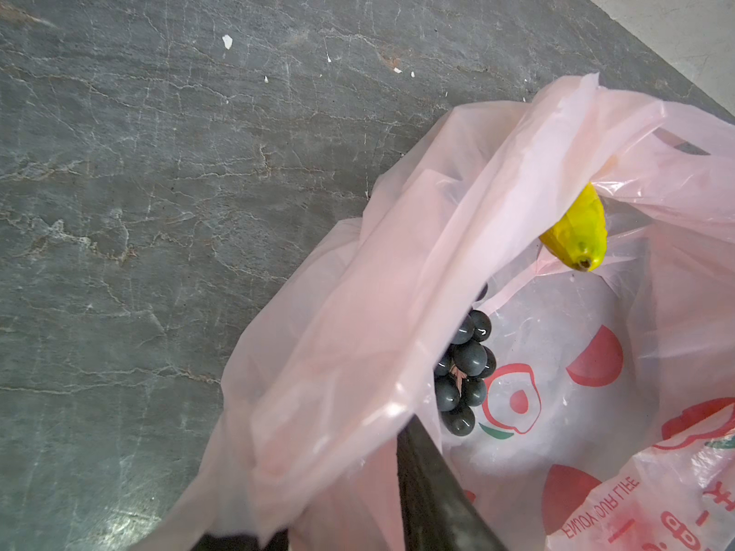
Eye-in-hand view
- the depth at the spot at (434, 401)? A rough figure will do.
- 195mm.
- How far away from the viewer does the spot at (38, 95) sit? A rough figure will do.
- 151mm.
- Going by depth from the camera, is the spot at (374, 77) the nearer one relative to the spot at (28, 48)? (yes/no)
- No.
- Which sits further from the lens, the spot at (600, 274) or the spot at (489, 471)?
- The spot at (600, 274).
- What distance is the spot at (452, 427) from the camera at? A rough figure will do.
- 193mm.
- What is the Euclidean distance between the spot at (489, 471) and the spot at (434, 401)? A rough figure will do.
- 58mm.
